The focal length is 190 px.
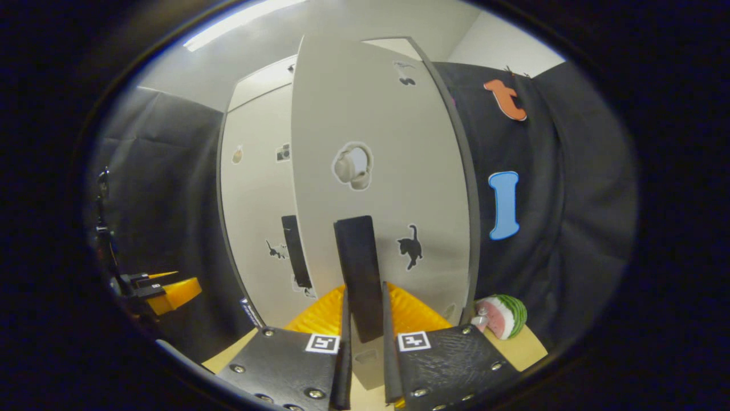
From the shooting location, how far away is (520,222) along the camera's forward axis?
0.509 metres

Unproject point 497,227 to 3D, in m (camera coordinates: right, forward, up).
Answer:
(0.476, 0.539, -0.073)

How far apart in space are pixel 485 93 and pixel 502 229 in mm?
635

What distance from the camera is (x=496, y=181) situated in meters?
0.522

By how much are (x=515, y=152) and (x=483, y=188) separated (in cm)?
23.3

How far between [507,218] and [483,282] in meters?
0.307

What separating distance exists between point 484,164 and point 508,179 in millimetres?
116

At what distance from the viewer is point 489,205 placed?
54.0 cm

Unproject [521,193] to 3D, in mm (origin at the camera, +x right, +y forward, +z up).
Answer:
(581, 498, 71)

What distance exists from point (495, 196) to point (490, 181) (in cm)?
6.2

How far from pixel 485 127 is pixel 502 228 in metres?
0.435

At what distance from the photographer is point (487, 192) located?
0.538 meters

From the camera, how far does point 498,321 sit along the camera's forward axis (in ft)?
1.196

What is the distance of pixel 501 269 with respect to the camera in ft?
1.798

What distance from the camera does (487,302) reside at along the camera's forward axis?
1.566 ft

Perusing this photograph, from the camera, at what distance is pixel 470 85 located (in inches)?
19.55

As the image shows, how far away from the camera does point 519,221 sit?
1.672 ft

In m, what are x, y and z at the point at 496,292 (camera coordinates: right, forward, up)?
(0.562, 0.562, -0.405)
